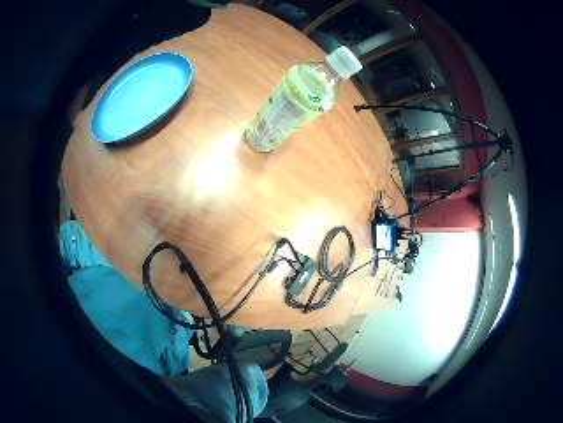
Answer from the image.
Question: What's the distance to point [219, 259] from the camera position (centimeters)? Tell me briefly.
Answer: Point [219, 259] lies at roughly 19.5 cm from the camera.

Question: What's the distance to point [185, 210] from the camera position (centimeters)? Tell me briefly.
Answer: Point [185, 210] lies at roughly 17.4 cm from the camera.

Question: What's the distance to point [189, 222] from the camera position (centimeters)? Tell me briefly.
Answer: Point [189, 222] lies at roughly 17.5 cm from the camera.

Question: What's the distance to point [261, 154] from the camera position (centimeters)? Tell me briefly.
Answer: Point [261, 154] lies at roughly 24.9 cm from the camera.

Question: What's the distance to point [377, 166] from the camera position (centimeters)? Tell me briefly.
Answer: Point [377, 166] lies at roughly 56.4 cm from the camera.

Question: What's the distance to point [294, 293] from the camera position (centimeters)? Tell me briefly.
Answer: Point [294, 293] lies at roughly 25.1 cm from the camera.

